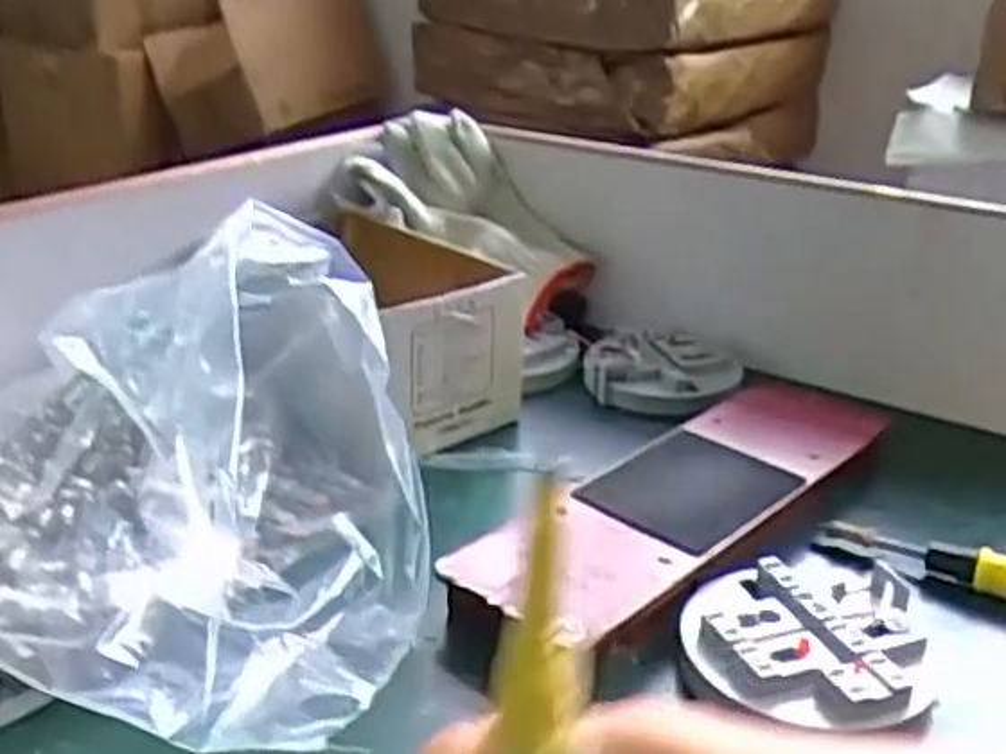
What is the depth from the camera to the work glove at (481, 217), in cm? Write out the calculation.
Edges: (379, 136), (590, 281)
Actual span across the line of sight ≈ 18.3 cm
Apparent span = √((590 - 379)² + (281 - 136)²) = 256 px
Focal length ≈ 1080 px
Depth = focal length × actual span / apparent span = 1080 × 18.3 / 256 = 77.2 cm
